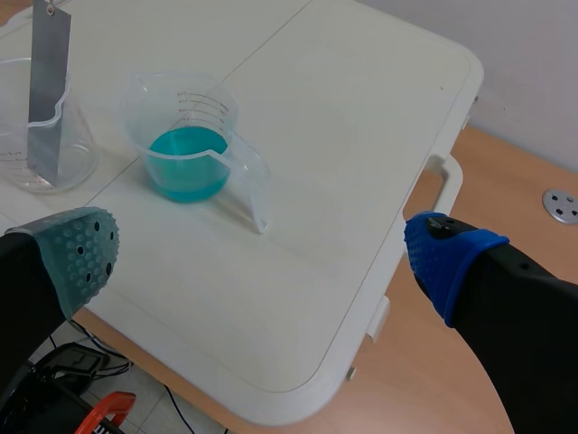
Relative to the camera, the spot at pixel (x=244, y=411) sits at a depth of 26.5 centimetres.
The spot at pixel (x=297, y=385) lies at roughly 27.8 centimetres from the camera.
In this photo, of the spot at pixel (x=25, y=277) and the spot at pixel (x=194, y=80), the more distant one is the spot at pixel (x=194, y=80).
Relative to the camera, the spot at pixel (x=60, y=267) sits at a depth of 8.7 centimetres.
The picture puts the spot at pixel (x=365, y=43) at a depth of 50.0 centimetres.
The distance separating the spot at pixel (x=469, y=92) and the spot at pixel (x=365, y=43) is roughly 15.9 centimetres.
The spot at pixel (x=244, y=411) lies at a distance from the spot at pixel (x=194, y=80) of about 27.8 centimetres.
